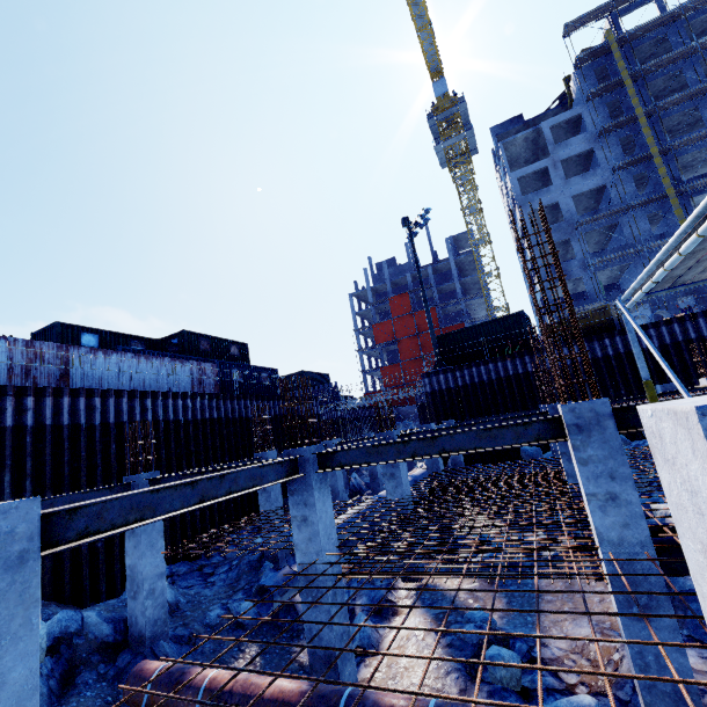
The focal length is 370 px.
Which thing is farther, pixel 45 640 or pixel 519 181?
pixel 519 181

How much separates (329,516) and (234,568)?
8548 mm

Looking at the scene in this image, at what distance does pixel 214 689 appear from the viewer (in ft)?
20.1

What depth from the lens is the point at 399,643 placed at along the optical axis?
8231 millimetres

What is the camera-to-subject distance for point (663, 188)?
33.2 m

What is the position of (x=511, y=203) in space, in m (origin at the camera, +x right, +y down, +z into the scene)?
(18.31, -17.35, 43.37)

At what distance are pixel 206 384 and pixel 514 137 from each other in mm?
39661

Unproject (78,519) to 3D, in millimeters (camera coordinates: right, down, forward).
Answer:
(-2768, 1675, 3681)

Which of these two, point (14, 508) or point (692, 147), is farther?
point (692, 147)

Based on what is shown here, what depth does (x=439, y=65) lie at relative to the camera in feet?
180

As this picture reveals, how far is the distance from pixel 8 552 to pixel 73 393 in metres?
11.8

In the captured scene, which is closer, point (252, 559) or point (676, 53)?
point (252, 559)

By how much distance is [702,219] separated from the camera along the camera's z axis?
8.73ft

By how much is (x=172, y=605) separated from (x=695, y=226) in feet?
47.5

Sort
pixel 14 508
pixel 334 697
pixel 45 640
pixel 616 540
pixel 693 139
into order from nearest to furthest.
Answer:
pixel 14 508, pixel 616 540, pixel 334 697, pixel 45 640, pixel 693 139

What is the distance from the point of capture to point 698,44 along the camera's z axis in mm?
31964

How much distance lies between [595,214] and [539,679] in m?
41.6

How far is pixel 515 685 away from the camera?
604 centimetres

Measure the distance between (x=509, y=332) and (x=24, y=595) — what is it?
78.9 ft

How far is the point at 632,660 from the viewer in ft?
15.6

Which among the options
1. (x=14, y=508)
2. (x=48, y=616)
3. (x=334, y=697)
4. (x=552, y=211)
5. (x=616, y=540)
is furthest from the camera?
(x=552, y=211)

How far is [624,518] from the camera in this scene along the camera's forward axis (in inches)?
196

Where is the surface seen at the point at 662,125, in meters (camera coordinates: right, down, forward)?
(26.52, -19.53, 32.35)
